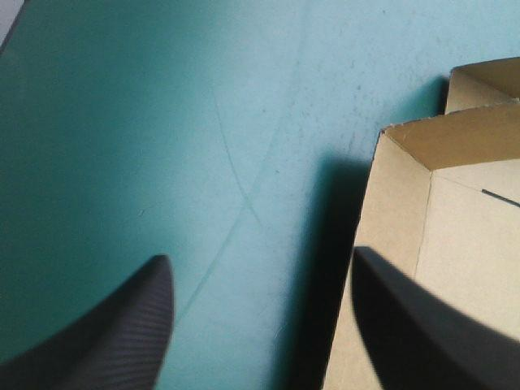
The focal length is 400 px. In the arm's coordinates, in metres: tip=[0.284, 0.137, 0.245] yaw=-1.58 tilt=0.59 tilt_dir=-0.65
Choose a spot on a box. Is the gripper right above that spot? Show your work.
Box: at (455, 138)
Where the gripper would land: (165, 246)
Gap right in the picture ≈ 0.201 m
Gap up in the picture ≈ 0.072 m
Picture right, in the arm's axes = (cos(yaw), sin(yaw)) = (cos(-1.58), sin(-1.58)) = (-0.009, -1.000)
Picture up, in the arm's axes = (-sin(yaw), cos(yaw)) = (1.000, -0.009)
Move = gap right × picture right + gap up × picture up = 0.201 × (-0.009, -1.000) + 0.072 × (1.000, -0.009) = (0.070, -0.202) m
Target = tip + move = (0.284, 0.137) + (0.070, -0.202) = (0.354, -0.065) m
Length of the move = √(0.070² + (-0.202)²) = 0.214 m
Lined up (within 0.02 m)? 0.214 ≥ 0.02, so no
